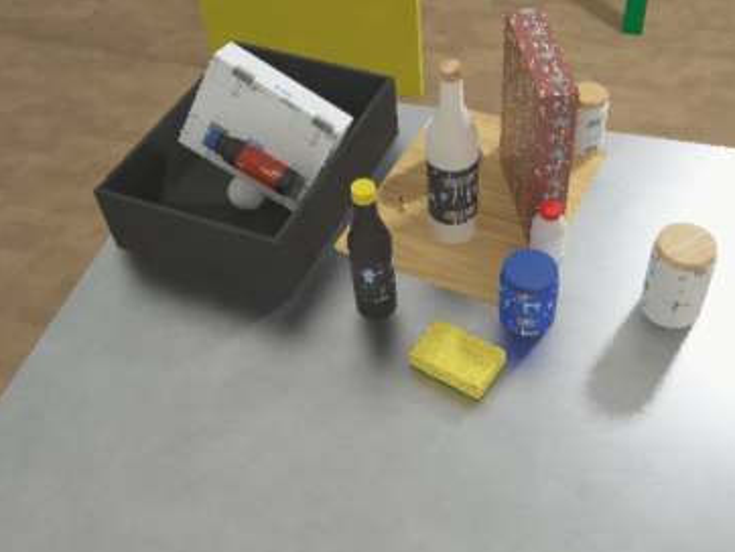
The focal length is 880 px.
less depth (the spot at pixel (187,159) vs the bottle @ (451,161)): the bottle @ (451,161)
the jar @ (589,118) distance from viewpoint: 4.5 feet
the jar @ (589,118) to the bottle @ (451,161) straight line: 1.0 feet
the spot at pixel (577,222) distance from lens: 4.4 feet
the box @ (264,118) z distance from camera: 4.3 feet
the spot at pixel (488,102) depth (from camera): 9.5 feet
